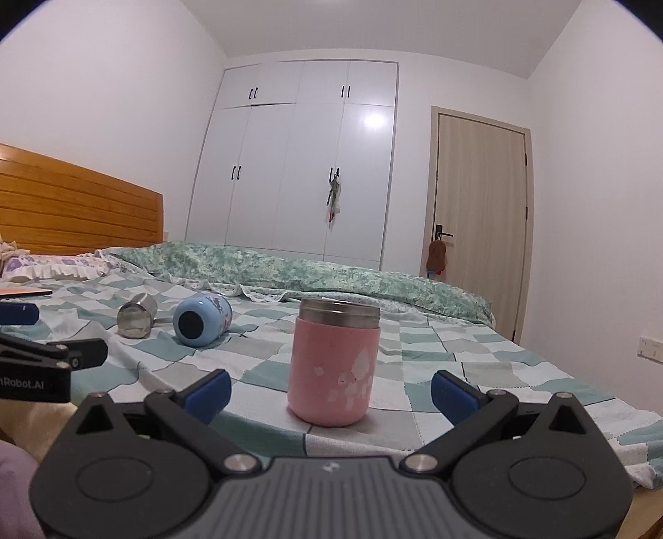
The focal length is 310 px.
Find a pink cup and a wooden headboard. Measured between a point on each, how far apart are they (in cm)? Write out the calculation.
Pink cup: pixel (337, 336), depth: about 26.6 cm
Wooden headboard: pixel (107, 214), depth: about 148.3 cm
Offset in the image plane: about 152.6 cm
Depth offset = 148.3 - 26.6 = 121.7 cm
Total distance = sqrt(offset in the image plane^2 + depth offset^2) = sqrt(152.6^2 + 121.7^2) = 195.2 cm
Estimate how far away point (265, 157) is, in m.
2.411
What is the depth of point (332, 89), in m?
2.288
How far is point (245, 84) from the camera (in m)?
2.388
